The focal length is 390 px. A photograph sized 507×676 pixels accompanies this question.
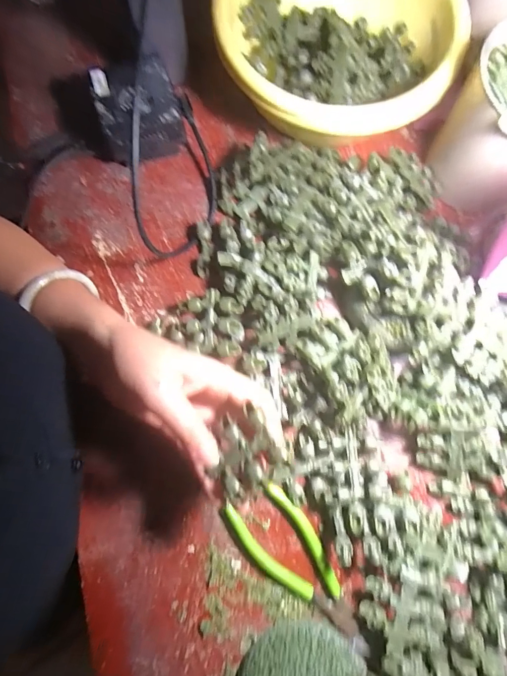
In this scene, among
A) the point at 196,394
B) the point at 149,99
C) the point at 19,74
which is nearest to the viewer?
the point at 196,394

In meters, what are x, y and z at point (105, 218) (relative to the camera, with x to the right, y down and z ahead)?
(-0.151, -0.122, 0.393)

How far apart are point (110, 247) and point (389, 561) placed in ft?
1.238

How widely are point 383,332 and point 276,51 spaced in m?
0.306

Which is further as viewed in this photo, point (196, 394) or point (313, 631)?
point (313, 631)

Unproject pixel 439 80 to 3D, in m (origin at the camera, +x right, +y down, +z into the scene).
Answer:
(0.161, -0.222, 0.334)

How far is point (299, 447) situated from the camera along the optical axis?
34.5 cm

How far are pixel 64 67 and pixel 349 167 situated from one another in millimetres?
328

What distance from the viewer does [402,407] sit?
33.6 centimetres

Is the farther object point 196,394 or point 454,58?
point 454,58

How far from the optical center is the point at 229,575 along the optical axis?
1.077 ft

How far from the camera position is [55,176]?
0.396 metres

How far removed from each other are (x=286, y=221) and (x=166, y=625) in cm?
35.9

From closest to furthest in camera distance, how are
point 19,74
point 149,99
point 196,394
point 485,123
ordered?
1. point 196,394
2. point 485,123
3. point 149,99
4. point 19,74

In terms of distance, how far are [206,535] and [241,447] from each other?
0.392 ft

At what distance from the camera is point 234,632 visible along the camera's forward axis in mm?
323

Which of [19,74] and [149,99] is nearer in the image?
[149,99]

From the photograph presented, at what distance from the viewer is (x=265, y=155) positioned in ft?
1.241

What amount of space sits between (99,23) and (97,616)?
5.409ft

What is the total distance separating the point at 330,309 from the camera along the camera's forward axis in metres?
0.383

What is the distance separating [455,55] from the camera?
33.7cm

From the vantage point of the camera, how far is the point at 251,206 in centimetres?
38.6

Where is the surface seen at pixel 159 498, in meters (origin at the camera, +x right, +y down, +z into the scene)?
(-0.083, 0.141, 0.339)
